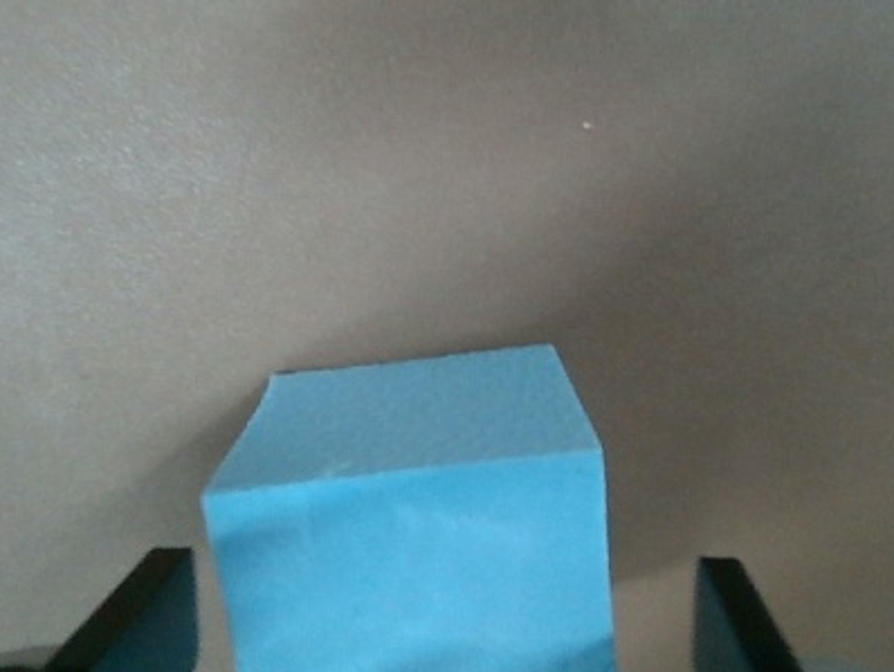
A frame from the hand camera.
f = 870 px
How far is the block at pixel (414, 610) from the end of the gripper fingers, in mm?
Roughly 38 millimetres

